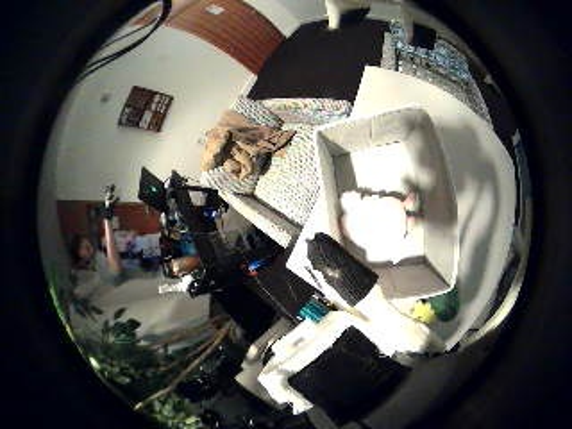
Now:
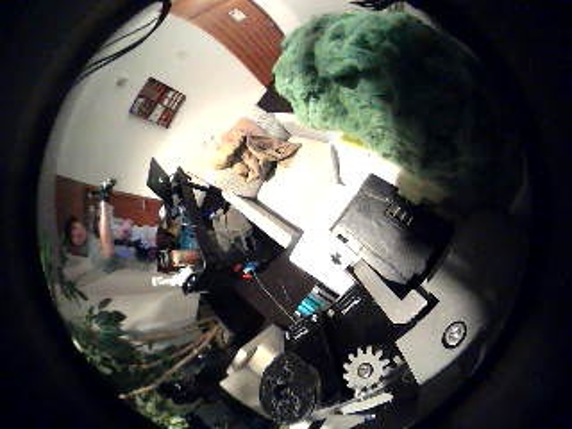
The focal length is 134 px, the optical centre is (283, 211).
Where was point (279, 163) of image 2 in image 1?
[274, 154]
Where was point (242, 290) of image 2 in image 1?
[251, 286]
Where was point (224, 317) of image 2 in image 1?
[234, 314]
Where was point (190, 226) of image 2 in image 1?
[188, 232]
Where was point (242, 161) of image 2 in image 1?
[232, 158]
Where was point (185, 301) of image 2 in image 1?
[196, 301]
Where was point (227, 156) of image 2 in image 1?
[215, 155]
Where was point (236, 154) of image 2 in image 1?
[225, 151]
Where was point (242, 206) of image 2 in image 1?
[238, 204]
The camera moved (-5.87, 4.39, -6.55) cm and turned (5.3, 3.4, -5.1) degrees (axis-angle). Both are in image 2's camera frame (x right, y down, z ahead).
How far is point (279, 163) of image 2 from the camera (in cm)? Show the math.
In image 1: (274, 154)
Lens distortion: small
Corrected for the turn = (274, 154) rotated by (-5.3, -3.4, 5.1) degrees = (271, 167)
Disparity in x = 271 − 279 = -8 px, too small to triangulate
Estimated depth ≈ 98.2 cm
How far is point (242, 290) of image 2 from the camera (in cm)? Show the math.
In image 1: (251, 286)
Lens distortion: too large to triangulate
Estimated depth ≈ 144.7 cm
